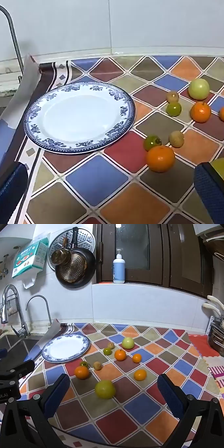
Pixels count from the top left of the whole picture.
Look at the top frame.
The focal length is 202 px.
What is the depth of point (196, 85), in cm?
41.2
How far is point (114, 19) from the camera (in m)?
0.485
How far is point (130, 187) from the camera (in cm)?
26.7
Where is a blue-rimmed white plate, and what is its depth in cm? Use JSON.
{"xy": [60, 143], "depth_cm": 32.9}
